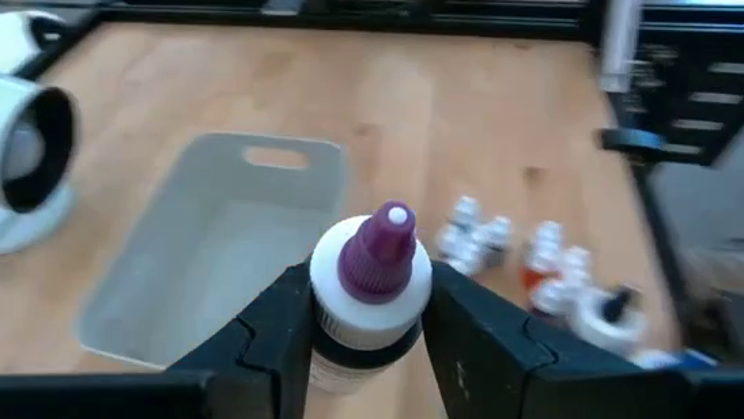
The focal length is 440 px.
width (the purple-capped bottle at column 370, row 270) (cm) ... 2
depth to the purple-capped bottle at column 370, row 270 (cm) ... 8
